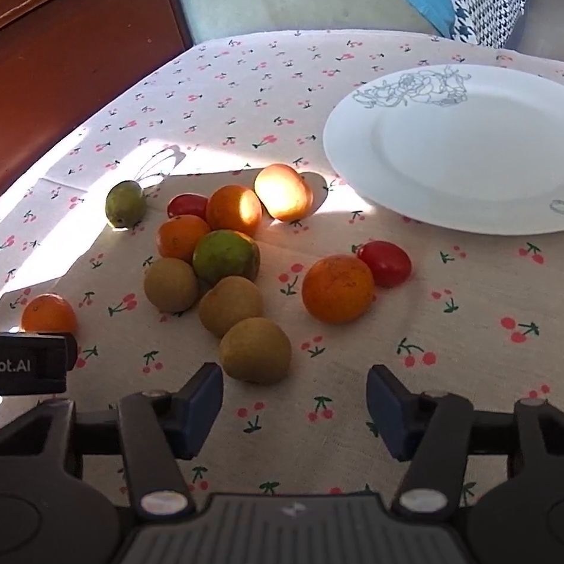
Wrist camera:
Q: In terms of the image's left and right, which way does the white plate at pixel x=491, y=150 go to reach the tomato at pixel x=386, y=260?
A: left
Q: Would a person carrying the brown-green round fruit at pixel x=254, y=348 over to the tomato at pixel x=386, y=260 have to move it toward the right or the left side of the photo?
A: right
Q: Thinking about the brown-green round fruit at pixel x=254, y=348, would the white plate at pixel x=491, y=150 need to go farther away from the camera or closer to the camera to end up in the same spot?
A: closer
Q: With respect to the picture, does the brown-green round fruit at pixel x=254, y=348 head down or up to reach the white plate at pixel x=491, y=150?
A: up
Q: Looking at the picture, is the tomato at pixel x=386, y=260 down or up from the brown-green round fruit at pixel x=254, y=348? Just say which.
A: up
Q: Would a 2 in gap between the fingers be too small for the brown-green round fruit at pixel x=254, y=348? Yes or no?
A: no
